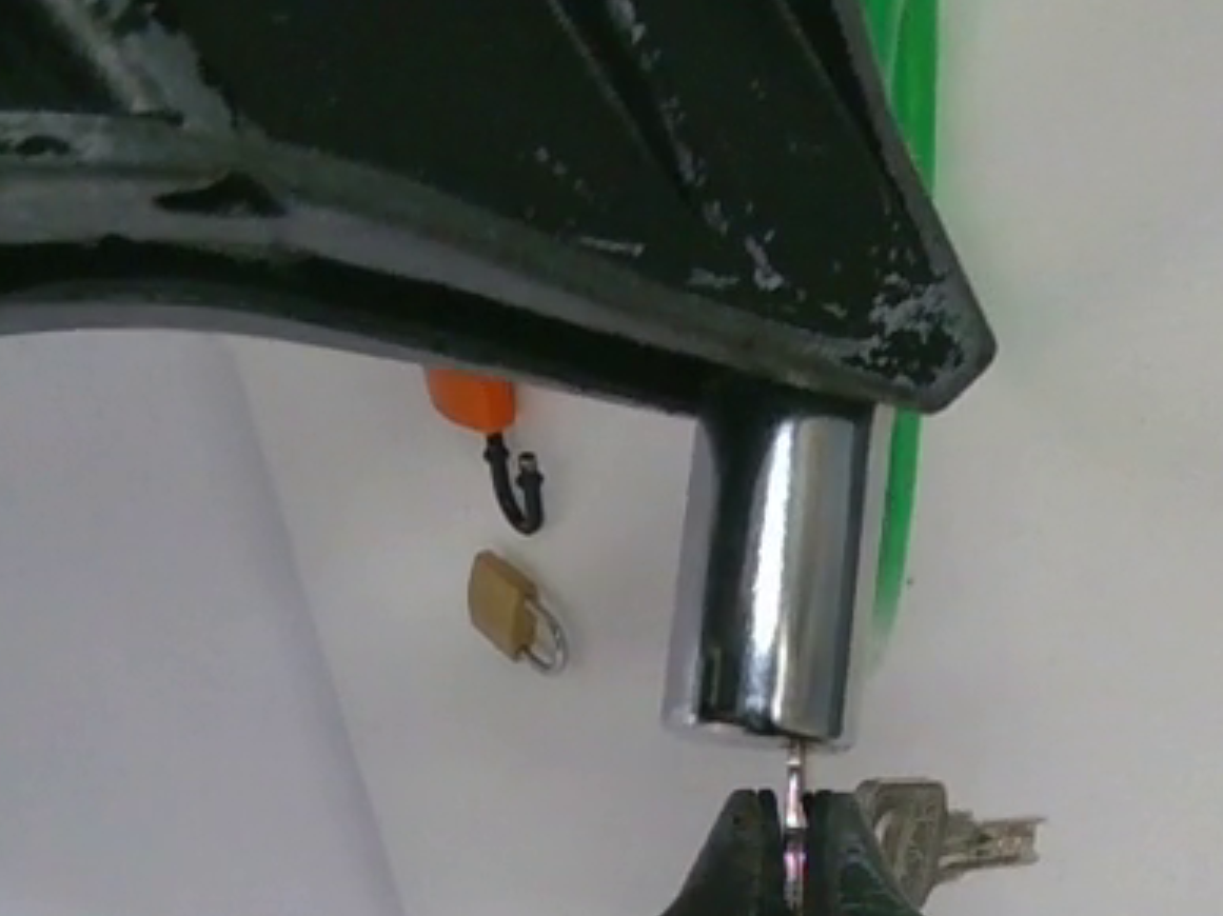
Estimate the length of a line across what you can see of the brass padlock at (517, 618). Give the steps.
Actual size ≈ 5.0 cm
Opposite edges: (472, 573), (557, 658)
Apparent size = √((557 − 472)² + (658 − 573)²) = 120 px
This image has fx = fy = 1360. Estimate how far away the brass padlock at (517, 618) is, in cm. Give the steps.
Depth = focal length × actual size / apparent size = 1360 × 5.0 / 120 = 56.7 cm
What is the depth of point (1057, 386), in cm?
34.9
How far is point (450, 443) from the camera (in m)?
0.571
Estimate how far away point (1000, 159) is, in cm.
34.2
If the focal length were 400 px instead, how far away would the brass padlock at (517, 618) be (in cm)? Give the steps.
Depth = focal length × actual size / apparent size = 400 × 5.0 / 120 = 16.7 cm
